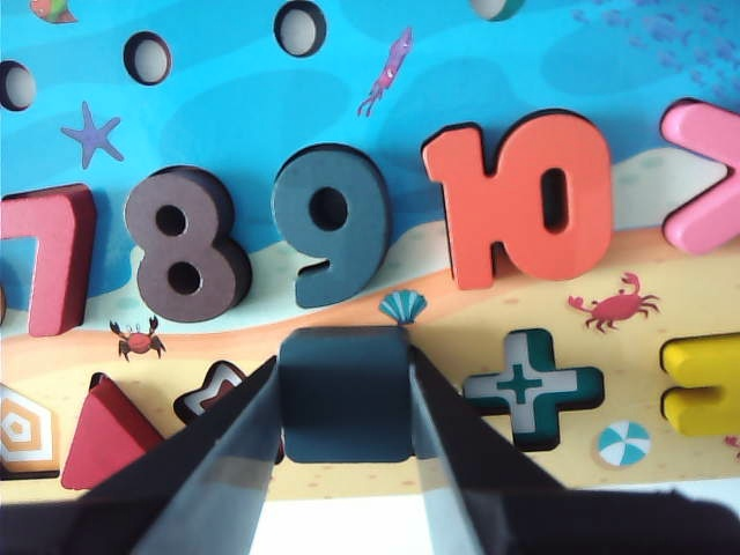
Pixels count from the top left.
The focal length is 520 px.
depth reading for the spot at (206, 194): 12.9 cm
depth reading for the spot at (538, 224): 12.2 cm
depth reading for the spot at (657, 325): 13.2 cm
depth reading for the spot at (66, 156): 13.9 cm
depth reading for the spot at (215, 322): 14.6 cm
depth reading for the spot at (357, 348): 11.7 cm
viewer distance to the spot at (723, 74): 11.6 cm
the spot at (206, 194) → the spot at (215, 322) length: 3.7 cm
